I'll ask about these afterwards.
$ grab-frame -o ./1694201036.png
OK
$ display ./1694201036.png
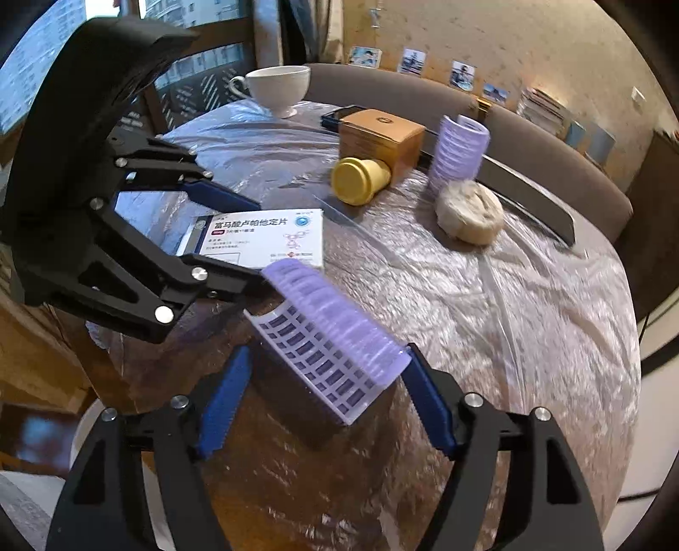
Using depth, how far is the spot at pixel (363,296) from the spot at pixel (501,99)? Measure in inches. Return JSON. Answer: {"estimate_in": 56.3}
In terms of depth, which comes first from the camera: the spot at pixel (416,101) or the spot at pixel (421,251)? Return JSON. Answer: {"estimate": "spot at pixel (421,251)"}
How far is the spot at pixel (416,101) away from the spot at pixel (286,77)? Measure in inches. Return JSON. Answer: {"estimate_in": 39.1}
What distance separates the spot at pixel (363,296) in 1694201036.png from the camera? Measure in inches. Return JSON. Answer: {"estimate_in": 5.9}
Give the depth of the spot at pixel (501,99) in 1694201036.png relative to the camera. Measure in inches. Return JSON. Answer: {"estimate_in": 32.6}
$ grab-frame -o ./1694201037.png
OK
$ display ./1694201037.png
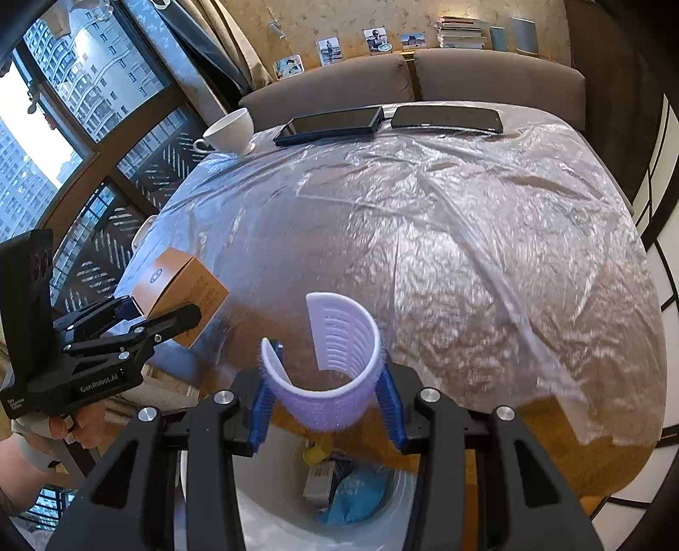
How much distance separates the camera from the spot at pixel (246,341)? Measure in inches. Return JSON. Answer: {"estimate_in": 7.7}
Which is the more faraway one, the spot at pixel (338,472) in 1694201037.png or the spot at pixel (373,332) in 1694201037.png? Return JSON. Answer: {"estimate": "spot at pixel (338,472) in 1694201037.png"}
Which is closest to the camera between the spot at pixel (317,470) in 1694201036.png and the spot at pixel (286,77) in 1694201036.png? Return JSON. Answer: {"estimate": "spot at pixel (317,470) in 1694201036.png"}
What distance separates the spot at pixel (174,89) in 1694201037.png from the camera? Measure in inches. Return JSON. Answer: {"estimate_in": 38.1}
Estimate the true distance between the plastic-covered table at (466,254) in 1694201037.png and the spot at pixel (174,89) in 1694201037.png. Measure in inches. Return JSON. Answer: {"estimate_in": 65.4}
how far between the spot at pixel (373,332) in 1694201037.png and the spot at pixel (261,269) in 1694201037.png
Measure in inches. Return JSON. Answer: {"estimate_in": 6.4}
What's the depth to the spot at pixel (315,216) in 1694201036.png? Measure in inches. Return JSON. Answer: {"estimate_in": 6.3}
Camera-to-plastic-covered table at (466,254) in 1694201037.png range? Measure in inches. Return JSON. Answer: {"estimate_in": 6.5}
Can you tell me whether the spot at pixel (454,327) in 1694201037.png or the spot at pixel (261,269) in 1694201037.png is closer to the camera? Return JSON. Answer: {"estimate": "spot at pixel (454,327) in 1694201037.png"}
